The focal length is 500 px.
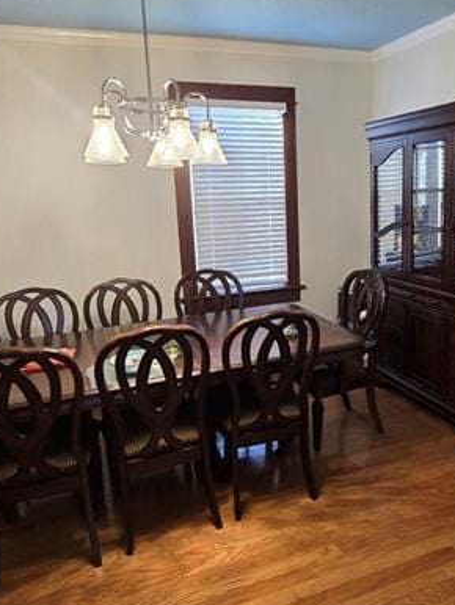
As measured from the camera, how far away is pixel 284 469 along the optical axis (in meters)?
2.79

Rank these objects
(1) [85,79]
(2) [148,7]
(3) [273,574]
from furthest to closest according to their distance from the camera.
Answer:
1. (1) [85,79]
2. (2) [148,7]
3. (3) [273,574]

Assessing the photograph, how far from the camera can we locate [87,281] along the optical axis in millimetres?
3782

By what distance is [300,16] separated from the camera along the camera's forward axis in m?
3.18

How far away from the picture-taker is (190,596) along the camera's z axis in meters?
1.97

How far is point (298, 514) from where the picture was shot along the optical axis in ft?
7.78

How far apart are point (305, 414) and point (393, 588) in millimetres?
801

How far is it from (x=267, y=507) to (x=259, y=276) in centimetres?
211

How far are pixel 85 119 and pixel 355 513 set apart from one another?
3.04m

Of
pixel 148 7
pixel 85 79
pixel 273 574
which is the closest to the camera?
pixel 273 574

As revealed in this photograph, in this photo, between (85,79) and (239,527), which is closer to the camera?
(239,527)

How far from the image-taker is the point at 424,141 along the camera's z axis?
2991 mm

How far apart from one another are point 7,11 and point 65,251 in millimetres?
1485

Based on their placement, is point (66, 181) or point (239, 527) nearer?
point (239, 527)

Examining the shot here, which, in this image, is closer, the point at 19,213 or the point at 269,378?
the point at 269,378

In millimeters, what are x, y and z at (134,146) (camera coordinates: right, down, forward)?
(-644, -1120, 3709)

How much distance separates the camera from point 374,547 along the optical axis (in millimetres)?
2099

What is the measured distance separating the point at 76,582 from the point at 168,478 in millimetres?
771

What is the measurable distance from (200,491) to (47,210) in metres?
2.19

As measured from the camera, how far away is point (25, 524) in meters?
2.51

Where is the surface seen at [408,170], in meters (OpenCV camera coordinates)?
(1.19, -0.86, 3.16)

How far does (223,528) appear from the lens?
2.33 m

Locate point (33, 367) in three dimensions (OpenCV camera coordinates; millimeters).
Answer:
(-872, 302, 2422)
